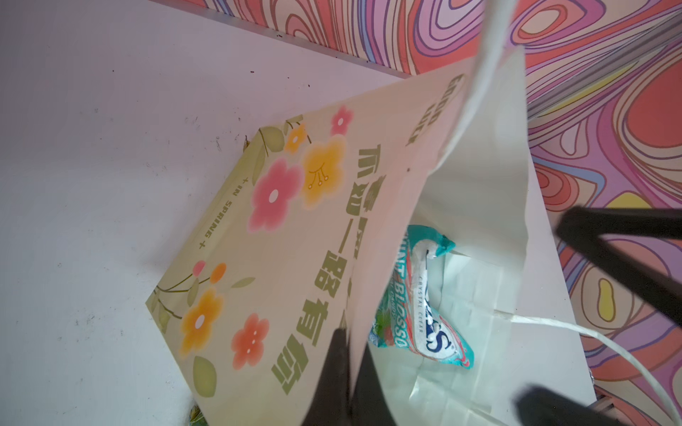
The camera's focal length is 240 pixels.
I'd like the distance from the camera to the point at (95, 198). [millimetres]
The depth is 276 millimetres.
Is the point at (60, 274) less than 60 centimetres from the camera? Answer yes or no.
yes
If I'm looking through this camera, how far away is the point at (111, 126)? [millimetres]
Maybe 300 millimetres.
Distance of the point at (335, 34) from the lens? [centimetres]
47.8 centimetres.
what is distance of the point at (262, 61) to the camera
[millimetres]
Depth: 409 millimetres.
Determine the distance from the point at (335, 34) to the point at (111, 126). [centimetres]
That's roughly 40.1 centimetres.
